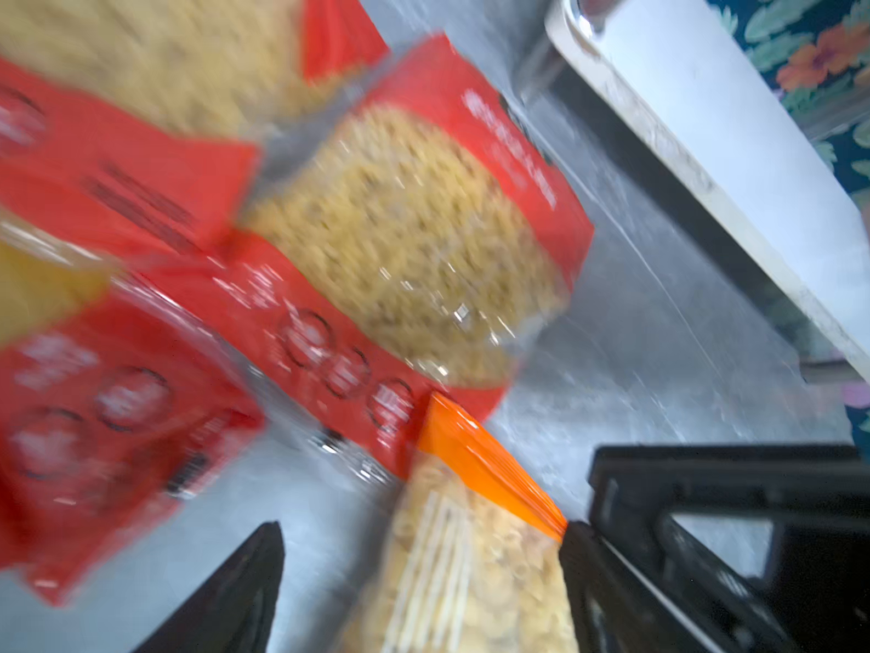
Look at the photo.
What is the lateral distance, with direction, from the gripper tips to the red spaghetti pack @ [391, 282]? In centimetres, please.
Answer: 1.5 to the left
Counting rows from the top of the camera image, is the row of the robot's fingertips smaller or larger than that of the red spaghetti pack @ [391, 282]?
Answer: larger
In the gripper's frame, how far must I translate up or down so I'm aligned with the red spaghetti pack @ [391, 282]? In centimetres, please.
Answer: 3.0 up
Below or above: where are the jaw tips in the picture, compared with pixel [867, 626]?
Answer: above
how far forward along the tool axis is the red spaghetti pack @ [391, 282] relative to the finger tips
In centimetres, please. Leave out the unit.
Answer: 10.4
